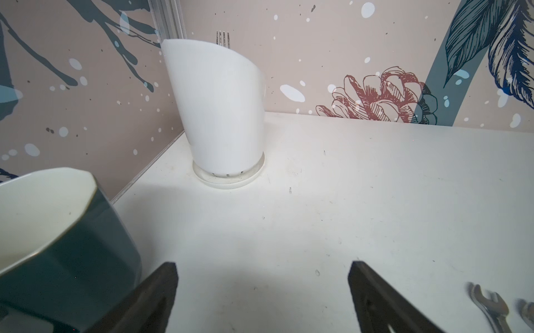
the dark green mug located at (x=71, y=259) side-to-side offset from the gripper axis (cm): 11.1 to the left
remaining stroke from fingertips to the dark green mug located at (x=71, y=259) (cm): 1.0
